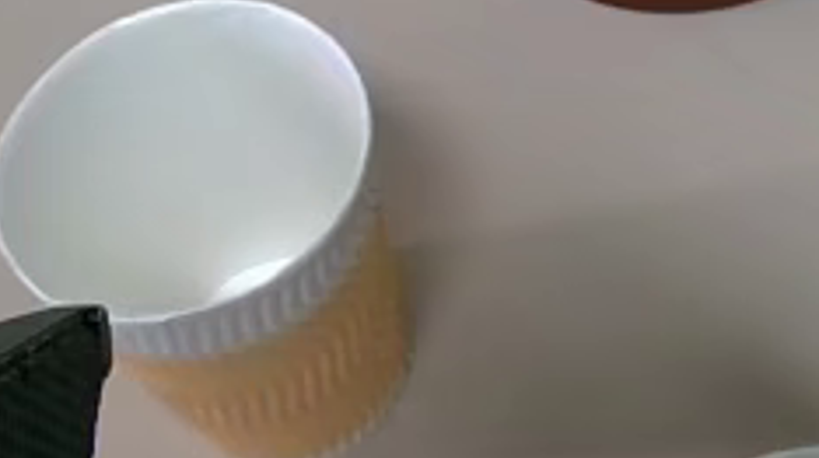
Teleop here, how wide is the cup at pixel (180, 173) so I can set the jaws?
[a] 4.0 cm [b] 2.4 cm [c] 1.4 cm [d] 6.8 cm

d

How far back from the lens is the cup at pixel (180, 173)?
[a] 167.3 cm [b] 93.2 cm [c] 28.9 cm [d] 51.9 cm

c

